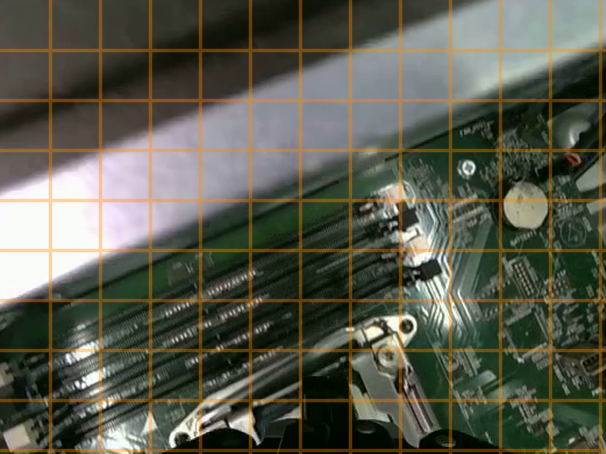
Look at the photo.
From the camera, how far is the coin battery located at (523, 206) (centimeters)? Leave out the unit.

18.8

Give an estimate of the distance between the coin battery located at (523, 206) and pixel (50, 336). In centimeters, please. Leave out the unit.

18.8

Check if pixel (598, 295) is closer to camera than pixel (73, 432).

No.

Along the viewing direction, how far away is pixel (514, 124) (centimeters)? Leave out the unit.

19.6

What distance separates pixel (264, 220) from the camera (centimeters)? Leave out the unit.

17.8

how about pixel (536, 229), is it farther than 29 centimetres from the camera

No.

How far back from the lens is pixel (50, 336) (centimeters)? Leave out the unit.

16.5

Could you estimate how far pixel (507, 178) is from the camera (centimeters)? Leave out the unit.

19.3

